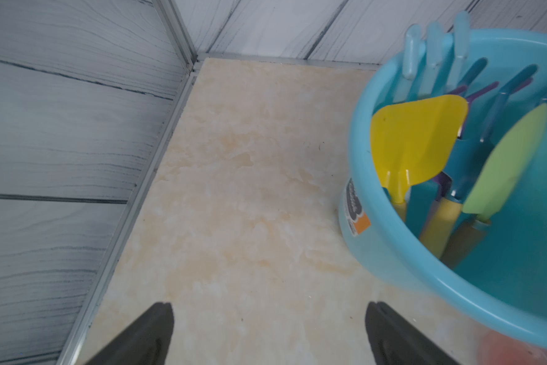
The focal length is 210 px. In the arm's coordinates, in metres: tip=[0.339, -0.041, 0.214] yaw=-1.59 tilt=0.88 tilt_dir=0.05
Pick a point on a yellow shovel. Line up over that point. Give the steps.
Yellow shovel: pixel (418, 141)
Spot straight below the gripper: (273, 290)
Gap right in the picture ≈ 0.130 m
Gap up in the picture ≈ 0.112 m
Picture right, in the arm's axes = (cos(yaw), sin(yaw)) = (cos(-1.59), sin(-1.59)) = (-0.019, -1.000)
Picture up, in the arm's axes = (-sin(yaw), cos(yaw)) = (1.000, -0.019)
Move = gap right × picture right + gap up × picture up = 0.130 × (-0.019, -1.000) + 0.112 × (1.000, -0.019) = (0.110, -0.132) m
Goal = tip + move = (0.339, -0.041) + (0.110, -0.132) = (0.449, -0.173) m
Length of the move = √(0.110² + (-0.132)²) = 0.172 m
Already lined up (within 0.02 m)? 0.172 ≥ 0.02, so no
